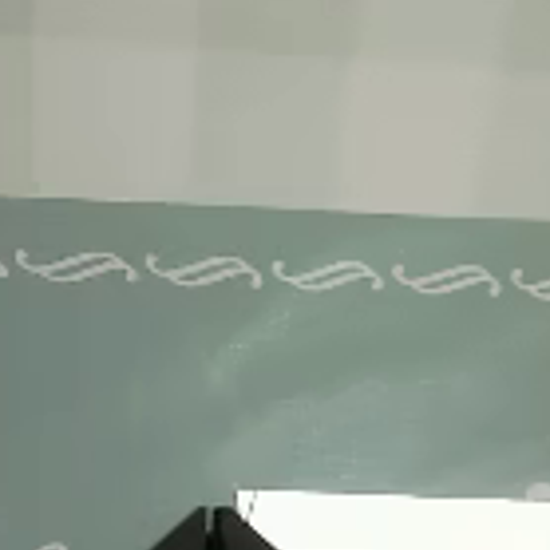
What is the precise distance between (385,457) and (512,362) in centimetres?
5.2

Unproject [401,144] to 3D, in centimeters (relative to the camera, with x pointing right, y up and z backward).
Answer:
(3.6, 3.7, -26.8)

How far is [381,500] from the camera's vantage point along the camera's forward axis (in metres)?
0.313

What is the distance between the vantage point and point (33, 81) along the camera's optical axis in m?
0.241

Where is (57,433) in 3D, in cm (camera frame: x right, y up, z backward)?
(-6.9, -5.0, -28.1)

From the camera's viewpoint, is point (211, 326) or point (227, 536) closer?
point (227, 536)

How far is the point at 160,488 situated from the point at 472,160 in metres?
0.143

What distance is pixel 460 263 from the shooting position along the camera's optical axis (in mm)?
287

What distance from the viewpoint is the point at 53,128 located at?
0.810 feet

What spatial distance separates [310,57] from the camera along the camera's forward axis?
25.4 cm

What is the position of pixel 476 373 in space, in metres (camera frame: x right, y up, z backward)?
(0.066, -0.033, -0.301)

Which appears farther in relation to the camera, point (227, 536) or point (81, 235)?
point (81, 235)

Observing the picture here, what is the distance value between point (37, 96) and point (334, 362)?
0.121m

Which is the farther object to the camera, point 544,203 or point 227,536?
point 544,203

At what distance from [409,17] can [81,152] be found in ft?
0.317

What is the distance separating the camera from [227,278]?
0.899 feet

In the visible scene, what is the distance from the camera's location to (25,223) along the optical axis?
255 millimetres

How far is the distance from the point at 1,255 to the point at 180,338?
0.059m

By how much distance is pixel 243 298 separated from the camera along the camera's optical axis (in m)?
0.277

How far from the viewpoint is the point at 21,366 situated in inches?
10.64

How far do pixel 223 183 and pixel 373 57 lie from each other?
53 mm
